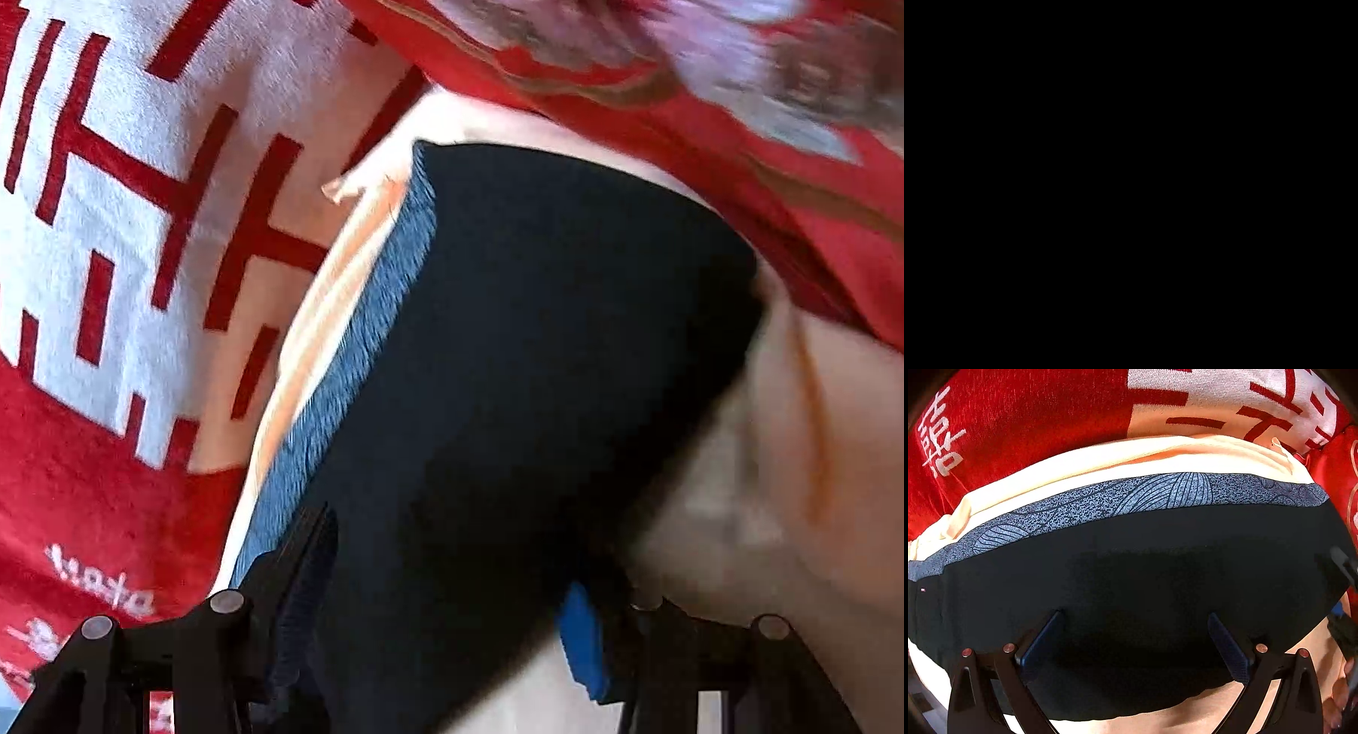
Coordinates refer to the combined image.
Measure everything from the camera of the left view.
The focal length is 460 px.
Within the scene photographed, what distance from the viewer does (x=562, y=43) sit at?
0.066 meters

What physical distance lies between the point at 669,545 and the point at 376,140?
23.9 centimetres

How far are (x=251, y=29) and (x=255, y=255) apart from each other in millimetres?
127

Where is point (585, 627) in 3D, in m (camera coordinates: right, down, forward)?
(0.026, 0.048, 0.075)

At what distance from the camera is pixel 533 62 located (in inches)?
3.20

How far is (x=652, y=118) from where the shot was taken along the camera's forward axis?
0.230 ft

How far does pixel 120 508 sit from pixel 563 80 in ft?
1.313

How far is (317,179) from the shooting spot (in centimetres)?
23.2

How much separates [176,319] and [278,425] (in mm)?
93

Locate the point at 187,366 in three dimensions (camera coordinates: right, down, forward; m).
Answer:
(-0.159, -0.002, 0.249)

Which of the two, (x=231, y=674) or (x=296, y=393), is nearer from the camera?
(x=231, y=674)

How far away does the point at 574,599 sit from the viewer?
0.274ft

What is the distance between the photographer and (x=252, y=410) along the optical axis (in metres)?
0.298

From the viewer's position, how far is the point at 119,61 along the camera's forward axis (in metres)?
0.154

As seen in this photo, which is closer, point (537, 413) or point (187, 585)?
point (537, 413)

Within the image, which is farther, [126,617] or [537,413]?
[126,617]

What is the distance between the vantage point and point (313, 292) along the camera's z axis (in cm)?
25.2
